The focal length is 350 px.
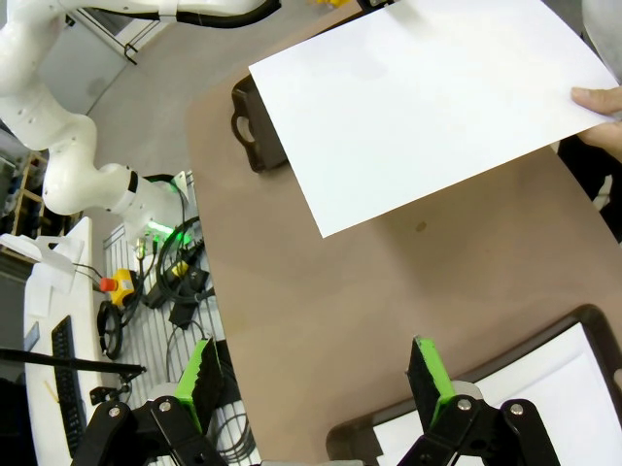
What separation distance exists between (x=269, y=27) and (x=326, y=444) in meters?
2.70

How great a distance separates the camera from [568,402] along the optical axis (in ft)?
1.02

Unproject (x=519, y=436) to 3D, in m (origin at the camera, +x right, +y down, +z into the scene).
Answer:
(0.053, 0.051, 0.069)

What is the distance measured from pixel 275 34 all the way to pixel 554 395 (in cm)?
262.8

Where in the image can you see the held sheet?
(428, 108)

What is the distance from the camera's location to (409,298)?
17.87 inches

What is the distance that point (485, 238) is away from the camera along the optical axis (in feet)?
1.42

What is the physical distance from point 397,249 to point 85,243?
1040 mm

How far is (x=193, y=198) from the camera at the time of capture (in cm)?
90.1

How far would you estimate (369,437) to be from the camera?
40.5 centimetres

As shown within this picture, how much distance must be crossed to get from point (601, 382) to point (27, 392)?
166.7cm

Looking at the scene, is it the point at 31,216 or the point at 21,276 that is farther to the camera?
the point at 31,216

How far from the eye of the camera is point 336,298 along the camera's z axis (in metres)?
0.50

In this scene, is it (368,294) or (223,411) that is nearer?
(368,294)

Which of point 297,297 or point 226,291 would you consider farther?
point 226,291

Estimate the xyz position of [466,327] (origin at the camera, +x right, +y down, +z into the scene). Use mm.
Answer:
(196, 111, 409)

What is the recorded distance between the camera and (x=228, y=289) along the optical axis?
586 millimetres

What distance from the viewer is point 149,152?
7.942 ft
